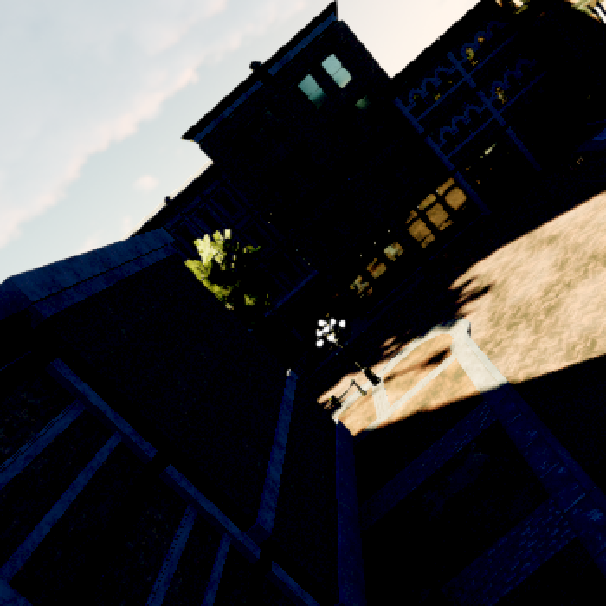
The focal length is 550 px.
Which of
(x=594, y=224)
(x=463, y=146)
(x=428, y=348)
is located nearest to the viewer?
(x=594, y=224)

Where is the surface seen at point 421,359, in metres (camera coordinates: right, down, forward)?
(4.95, 2.23, 22.30)

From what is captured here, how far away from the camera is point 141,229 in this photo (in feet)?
123

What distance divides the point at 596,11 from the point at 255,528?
25042 mm

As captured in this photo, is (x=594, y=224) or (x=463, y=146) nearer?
(x=594, y=224)

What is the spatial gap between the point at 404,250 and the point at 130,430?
985 inches

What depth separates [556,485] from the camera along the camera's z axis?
11.4m

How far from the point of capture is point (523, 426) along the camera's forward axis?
45.1ft

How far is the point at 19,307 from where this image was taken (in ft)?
37.2

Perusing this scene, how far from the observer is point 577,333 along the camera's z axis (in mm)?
15243

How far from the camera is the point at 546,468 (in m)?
12.0

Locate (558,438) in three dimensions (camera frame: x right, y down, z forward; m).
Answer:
(6.06, 3.18, 12.61)

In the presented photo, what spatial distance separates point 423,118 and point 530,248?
12.0 meters

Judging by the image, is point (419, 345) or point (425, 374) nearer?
point (425, 374)

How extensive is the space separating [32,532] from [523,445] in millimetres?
10248

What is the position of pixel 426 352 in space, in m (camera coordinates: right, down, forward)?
(5.24, 1.99, 22.63)

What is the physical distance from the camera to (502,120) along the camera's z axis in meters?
30.5

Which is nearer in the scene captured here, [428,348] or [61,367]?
[61,367]

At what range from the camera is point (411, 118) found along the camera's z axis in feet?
101

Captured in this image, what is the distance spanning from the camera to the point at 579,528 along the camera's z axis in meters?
10.1

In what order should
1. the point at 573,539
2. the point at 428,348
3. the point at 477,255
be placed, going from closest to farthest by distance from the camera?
1. the point at 573,539
2. the point at 428,348
3. the point at 477,255

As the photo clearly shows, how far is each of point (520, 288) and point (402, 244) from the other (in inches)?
521

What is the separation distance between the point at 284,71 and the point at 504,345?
70.0 feet
